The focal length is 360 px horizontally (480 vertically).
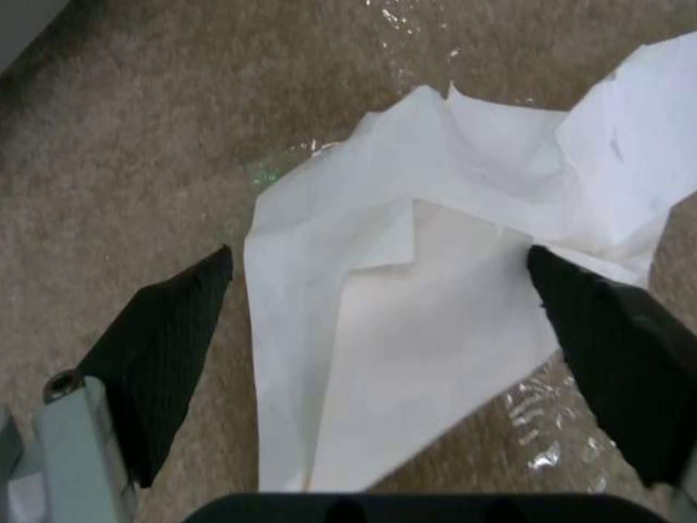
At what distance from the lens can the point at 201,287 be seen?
0.331ft

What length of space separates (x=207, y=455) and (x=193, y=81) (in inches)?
5.71

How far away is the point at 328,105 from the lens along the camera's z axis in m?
0.191

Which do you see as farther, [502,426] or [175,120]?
[175,120]

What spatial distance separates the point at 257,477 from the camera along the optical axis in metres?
0.145

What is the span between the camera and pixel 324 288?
5.22 inches

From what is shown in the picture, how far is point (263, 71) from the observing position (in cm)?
19.6

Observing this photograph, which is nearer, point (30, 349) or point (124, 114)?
point (30, 349)

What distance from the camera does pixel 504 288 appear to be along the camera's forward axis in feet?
0.440

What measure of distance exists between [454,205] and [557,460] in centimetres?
9.2

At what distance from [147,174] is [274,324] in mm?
98

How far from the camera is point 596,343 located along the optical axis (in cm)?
9.0

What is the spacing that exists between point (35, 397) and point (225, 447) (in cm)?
8.5

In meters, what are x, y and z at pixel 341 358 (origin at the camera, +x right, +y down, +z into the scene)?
(-0.002, 0.026, 0.129)

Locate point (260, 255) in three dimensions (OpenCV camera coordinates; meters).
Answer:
(-0.034, -0.002, 0.140)

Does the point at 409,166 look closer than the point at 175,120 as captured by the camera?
Yes

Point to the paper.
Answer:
(408, 349)

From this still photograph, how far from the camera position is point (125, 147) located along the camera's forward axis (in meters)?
0.183
